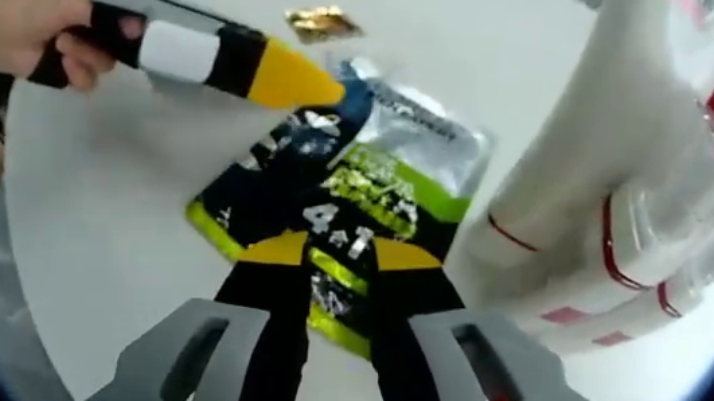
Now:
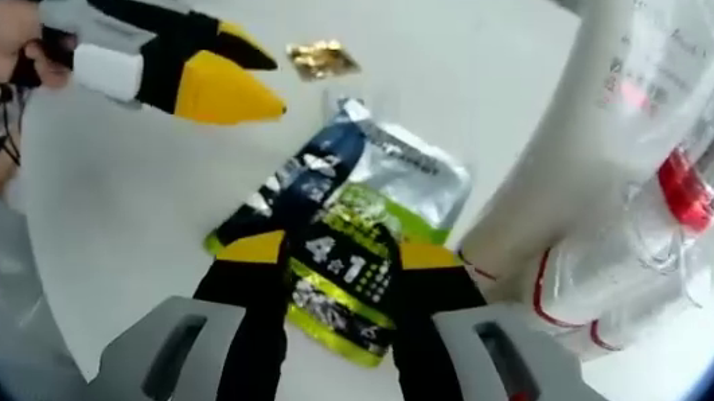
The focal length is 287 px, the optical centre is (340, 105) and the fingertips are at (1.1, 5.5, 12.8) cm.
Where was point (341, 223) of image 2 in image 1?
[345, 188]
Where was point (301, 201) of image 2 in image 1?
[301, 162]
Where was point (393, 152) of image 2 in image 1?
[404, 113]
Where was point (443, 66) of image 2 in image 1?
[451, 35]
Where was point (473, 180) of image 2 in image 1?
[493, 147]
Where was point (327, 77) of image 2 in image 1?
[328, 40]
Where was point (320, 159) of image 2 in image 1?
[323, 117]
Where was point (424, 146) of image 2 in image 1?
[438, 109]
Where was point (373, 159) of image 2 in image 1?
[382, 119]
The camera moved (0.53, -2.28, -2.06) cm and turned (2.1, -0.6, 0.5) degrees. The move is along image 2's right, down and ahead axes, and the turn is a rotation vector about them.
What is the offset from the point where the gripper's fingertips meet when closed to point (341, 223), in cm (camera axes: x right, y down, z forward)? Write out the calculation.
Match in image 1: (345, 188)
Lens distortion: too large to triangulate
Estimated depth ≈ 16.1 cm
Right of the camera ≈ 0.0 cm
Down from the camera ≈ 7.1 cm
Offset = (right, down, depth) − fingertips = (0.0, 7.1, 16.1) − (1.1, 5.5, 12.8) = (-1.1, 1.6, 3.3) cm
If I closed now, would that point be between the fingertips? no
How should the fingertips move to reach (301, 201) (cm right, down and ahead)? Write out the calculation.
Match in image 1: (301, 162)
Lens distortion: too large to triangulate
Estimated depth ≈ 17.1 cm
Right of the camera ≈ -2.4 cm
Down from the camera ≈ 6.0 cm
Offset = (right, down, depth) − fingertips = (-2.4, 6.0, 17.1) − (1.1, 5.5, 12.8) = (-3.5, 0.5, 4.3) cm
If I closed now, would that point be between the fingertips? no
